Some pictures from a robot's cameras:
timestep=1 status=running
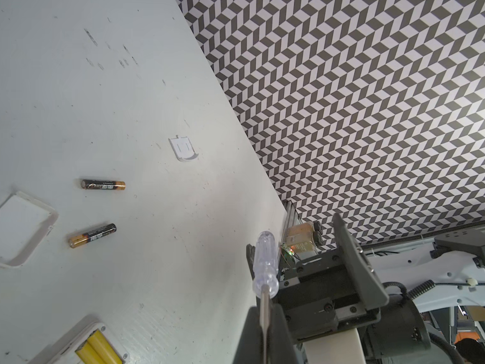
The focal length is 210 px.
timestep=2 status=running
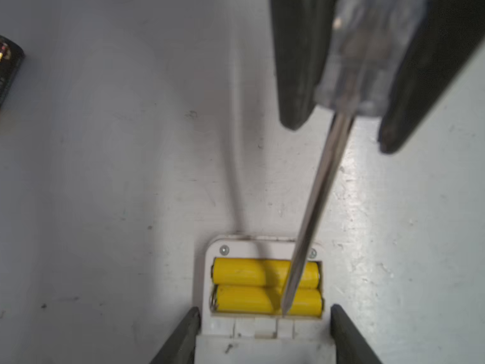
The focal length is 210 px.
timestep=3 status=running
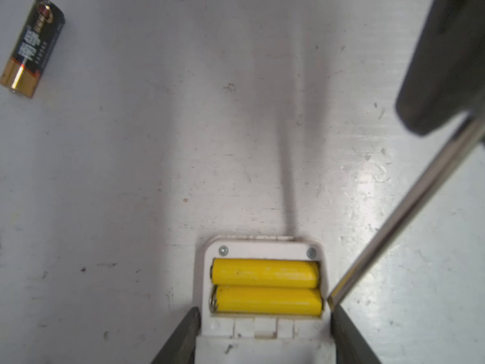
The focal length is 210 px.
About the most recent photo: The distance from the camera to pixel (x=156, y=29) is 4 in.
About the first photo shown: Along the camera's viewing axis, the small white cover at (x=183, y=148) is 16 in out.
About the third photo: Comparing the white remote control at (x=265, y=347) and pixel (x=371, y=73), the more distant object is pixel (x=371, y=73).
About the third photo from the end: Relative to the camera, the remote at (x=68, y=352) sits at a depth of 8 in.
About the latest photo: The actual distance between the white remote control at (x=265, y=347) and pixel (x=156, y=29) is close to 6 in.
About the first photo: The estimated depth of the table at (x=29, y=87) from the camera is 10 in.
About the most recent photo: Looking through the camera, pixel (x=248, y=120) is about 4 in away.
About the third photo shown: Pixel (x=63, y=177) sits 4 in from the camera.
